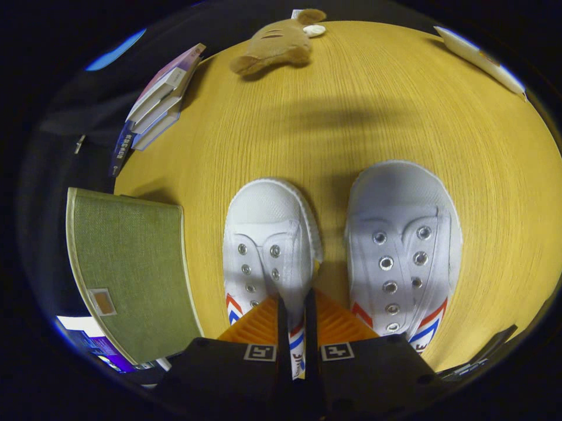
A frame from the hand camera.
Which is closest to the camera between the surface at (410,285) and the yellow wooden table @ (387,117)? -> The surface at (410,285).
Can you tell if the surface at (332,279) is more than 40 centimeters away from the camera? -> No.
